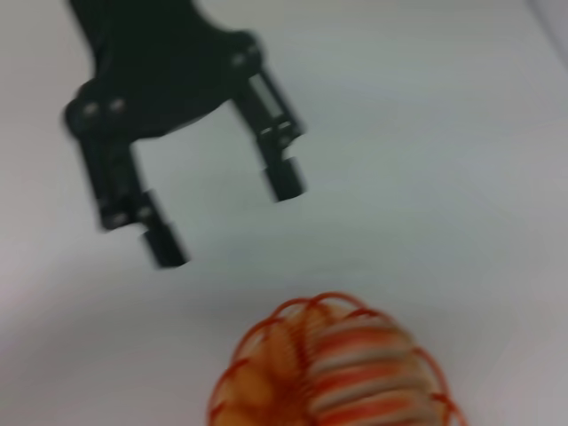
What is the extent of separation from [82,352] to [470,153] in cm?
31.2

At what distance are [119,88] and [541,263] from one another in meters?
0.309

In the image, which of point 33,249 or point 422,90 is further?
point 422,90

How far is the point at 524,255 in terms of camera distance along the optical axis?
376 millimetres

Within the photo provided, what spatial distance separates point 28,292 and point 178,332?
9.6cm

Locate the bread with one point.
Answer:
(364, 372)

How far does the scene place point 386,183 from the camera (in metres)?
0.402

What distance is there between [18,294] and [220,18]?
0.971ft

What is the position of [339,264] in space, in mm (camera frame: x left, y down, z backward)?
(-33, 33, -361)

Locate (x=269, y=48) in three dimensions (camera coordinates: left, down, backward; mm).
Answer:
(18, -146, -475)

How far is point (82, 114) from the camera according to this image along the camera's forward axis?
0.181m

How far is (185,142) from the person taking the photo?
1.341 feet

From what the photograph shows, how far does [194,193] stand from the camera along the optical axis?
383 mm

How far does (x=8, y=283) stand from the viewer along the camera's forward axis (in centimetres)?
33.5

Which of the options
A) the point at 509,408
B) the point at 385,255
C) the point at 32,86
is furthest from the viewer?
the point at 32,86

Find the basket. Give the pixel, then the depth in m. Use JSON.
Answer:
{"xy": [240, 382], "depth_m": 0.276}

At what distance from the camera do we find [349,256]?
0.364 meters

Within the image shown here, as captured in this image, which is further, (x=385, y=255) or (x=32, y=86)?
(x=32, y=86)

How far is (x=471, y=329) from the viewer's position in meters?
0.342
